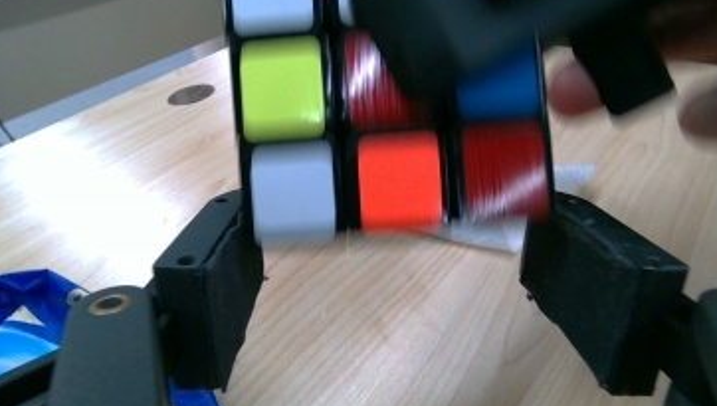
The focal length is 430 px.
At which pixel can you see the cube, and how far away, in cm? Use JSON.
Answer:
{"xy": [391, 151], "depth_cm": 8.1}

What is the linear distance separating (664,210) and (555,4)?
0.228m

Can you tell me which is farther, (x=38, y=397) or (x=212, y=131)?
(x=212, y=131)

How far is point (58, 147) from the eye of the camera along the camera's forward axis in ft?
1.258

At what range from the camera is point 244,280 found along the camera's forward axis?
8.6 centimetres

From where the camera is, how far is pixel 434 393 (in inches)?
6.83

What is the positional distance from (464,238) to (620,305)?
0.559ft

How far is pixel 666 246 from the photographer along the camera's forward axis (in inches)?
8.69

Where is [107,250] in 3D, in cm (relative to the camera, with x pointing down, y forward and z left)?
(3.0, 26.4, 15.6)

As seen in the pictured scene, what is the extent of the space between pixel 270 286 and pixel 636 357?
183 millimetres

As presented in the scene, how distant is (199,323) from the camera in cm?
7.0

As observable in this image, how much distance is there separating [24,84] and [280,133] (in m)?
1.595

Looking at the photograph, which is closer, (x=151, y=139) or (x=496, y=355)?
(x=496, y=355)

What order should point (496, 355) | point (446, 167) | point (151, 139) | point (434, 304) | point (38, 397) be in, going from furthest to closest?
point (151, 139)
point (434, 304)
point (496, 355)
point (446, 167)
point (38, 397)

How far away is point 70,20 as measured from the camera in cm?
131.8

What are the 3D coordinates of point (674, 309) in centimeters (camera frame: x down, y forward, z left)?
(1.7, 6.9, -5.0)

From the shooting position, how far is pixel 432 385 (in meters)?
0.176

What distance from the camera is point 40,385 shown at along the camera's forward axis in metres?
0.062
